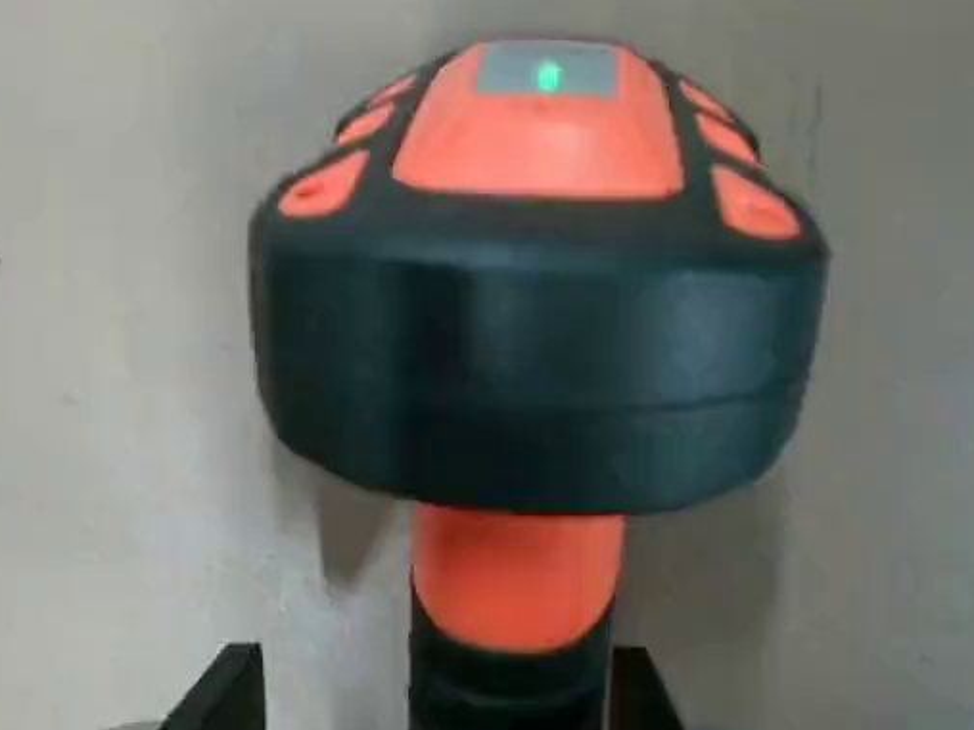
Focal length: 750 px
Relative to the jaws, the side-to-side position of the orange-and-black scanner is fifteen millimetres right.
Per the wrist feed, pointing the jaws at the orange-and-black scanner needs a move up.
